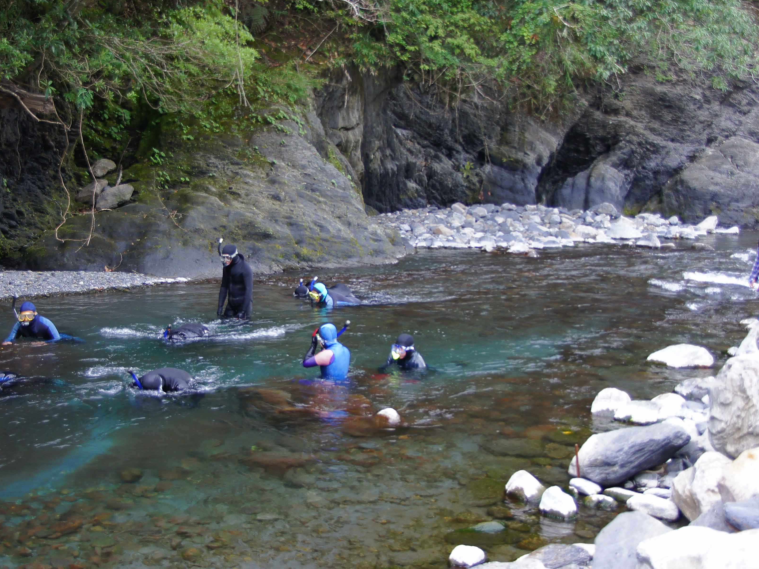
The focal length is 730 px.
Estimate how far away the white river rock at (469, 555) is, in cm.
400.4
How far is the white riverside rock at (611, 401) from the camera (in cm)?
636.7
